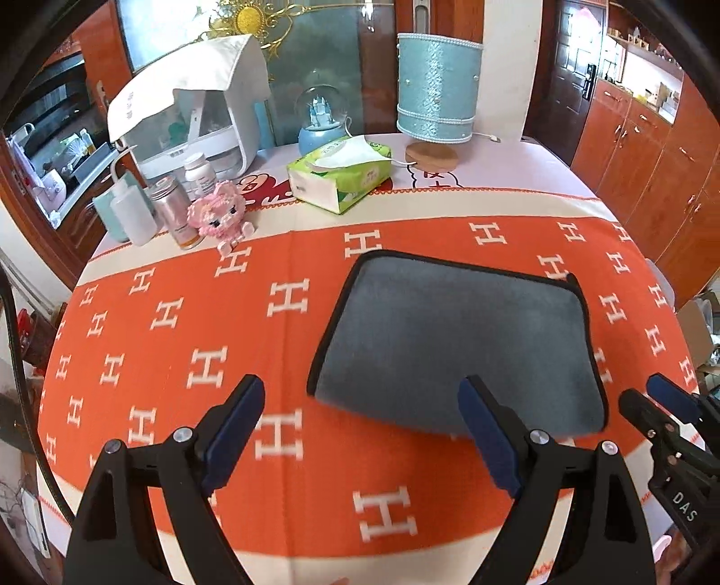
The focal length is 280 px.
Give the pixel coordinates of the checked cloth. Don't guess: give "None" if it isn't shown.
None
Please report the distance between the lens and pixel [406, 436]. Reply in plain English.
I'd say 213 millimetres.
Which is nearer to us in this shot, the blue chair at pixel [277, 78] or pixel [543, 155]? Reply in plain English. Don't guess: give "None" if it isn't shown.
None
How far into the scene is the grey towel at pixel [458, 342], counting from the camera? Reply in plain English. Don't guess: give "None" if it isn't shown.
Somewhere near 246 millimetres.
Give me the depth of the orange cloth at pixel [179, 342]. Reply in plain English. Don't guess: give "None" if it isn't shown.
273 millimetres or so.
